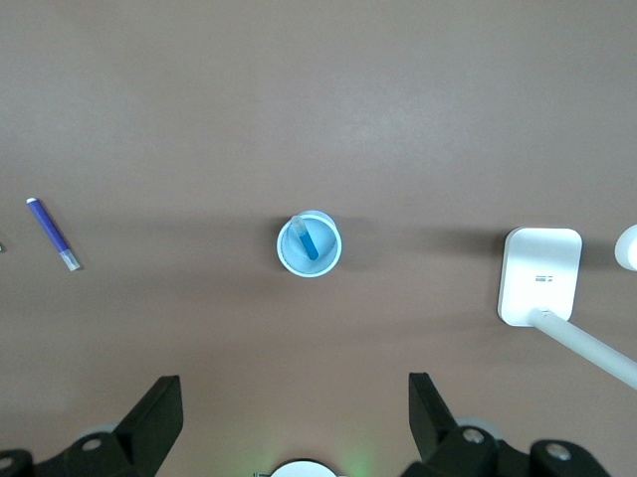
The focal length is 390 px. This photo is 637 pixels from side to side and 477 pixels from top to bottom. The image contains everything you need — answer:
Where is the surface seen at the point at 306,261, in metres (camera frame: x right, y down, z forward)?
(-0.023, 0.035, 0.613)

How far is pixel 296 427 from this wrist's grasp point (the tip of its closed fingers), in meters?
0.61

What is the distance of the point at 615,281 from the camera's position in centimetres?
64.0

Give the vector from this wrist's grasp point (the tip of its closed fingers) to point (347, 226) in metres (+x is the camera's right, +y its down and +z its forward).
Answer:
(0.055, -0.083, 0.465)

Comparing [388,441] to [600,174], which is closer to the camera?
[600,174]

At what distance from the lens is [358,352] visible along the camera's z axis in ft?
2.21

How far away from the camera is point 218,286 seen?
65.4 cm

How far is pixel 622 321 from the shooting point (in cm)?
65.4

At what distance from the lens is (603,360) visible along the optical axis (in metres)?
0.46

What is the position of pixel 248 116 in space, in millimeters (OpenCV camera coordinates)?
(-113, -192, 597)

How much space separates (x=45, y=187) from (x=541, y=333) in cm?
87.0

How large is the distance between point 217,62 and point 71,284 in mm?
449

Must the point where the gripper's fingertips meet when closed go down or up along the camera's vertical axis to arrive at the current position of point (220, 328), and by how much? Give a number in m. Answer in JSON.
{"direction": "down", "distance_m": 0.094}

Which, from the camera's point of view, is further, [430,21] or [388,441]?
[388,441]

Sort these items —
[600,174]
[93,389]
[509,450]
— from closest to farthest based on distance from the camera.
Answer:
[509,450]
[600,174]
[93,389]

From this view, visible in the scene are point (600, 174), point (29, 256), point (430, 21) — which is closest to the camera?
point (430, 21)

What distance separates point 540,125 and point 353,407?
56.8 cm

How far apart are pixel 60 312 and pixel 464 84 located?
0.77 metres

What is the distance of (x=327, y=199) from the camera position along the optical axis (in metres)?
0.62

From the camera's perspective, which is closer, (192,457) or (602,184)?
(602,184)

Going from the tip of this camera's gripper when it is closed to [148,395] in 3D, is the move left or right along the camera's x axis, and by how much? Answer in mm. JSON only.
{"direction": "left", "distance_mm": 48}

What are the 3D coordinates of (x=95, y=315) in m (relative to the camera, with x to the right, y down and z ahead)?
(-0.395, 0.132, 0.668)

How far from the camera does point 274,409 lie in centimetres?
69.9

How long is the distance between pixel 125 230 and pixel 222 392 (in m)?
0.33

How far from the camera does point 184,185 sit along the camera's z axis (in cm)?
62.0

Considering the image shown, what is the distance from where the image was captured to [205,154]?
61.0cm

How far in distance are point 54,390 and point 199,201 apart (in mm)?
453
